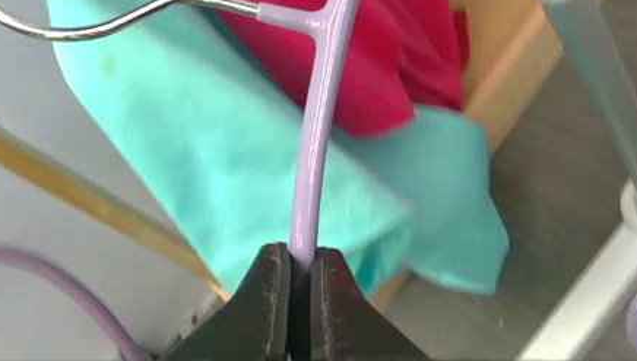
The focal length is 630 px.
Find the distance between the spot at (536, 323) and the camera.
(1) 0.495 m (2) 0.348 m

(1) 0.495 m

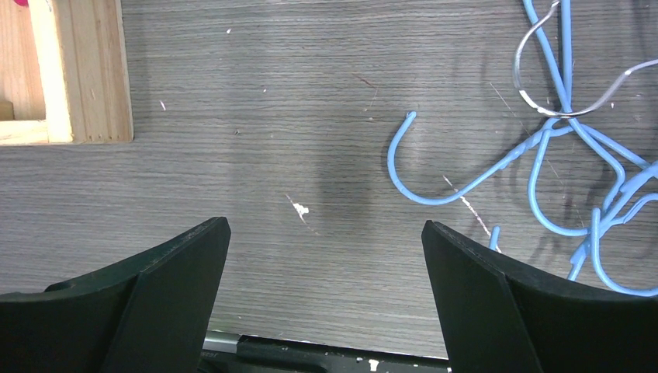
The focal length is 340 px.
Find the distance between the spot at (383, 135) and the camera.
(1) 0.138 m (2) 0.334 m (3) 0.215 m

(3) 0.215 m

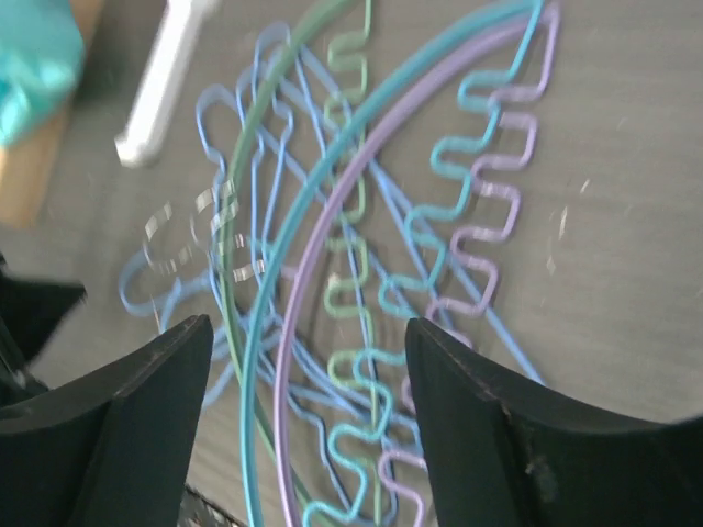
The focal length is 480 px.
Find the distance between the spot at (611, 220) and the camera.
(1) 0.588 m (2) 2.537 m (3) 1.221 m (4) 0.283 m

(4) 0.283 m

